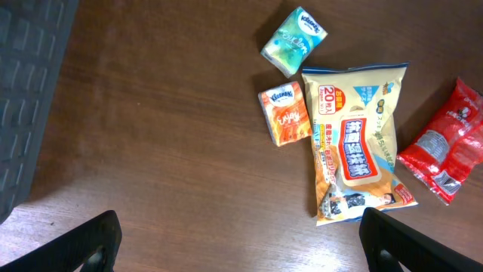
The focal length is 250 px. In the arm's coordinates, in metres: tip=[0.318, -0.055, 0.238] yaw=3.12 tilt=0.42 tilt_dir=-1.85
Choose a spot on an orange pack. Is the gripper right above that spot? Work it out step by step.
Orange pack: at (282, 102)
Spot straight below the gripper: (221, 150)
Offset right in the picture ≈ 0.076 m
Offset up in the picture ≈ 0.065 m
Picture right, in the arm's axes = (cos(yaw), sin(yaw)) = (cos(3.12), sin(3.12)) = (-1.000, 0.022)
Picture up, in the arm's axes = (-sin(yaw), cos(yaw)) = (-0.022, -1.000)
Move = offset right · picture right + offset up · picture up = 0.076 · (-1.000, 0.022) + 0.065 · (-0.022, -1.000) = (-0.077, -0.063) m
Goal = tip + move = (0.318, -0.055) + (-0.077, -0.063) = (0.241, -0.118) m
Length of the move = √((-0.077)² + (-0.063)²) = 0.099 m
Lined up (within 0.02 m)? 0.099 ≥ 0.02, so no
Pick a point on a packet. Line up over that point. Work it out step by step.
Packet: at (352, 94)
Spot straight below the gripper: (221, 150)
Offset right in the picture ≈ 0.169 m
Offset up in the picture ≈ 0.077 m
Picture right, in the arm's axes = (cos(yaw), sin(yaw)) = (cos(3.12), sin(3.12)) = (-1.000, 0.022)
Picture up, in the arm's axes = (-sin(yaw), cos(yaw)) = (-0.022, -1.000)
Move = offset right · picture right + offset up · picture up = 0.169 · (-1.000, 0.022) + 0.077 · (-0.022, -1.000) = (-0.171, -0.073) m
Goal = tip + move = (0.318, -0.055) + (-0.171, -0.073) = (0.147, -0.128) m
Length of the move = √((-0.171)² + (-0.073)²) = 0.186 m
Lined up to begin with (within 0.02 m)? 0.186 ≥ 0.02, so no
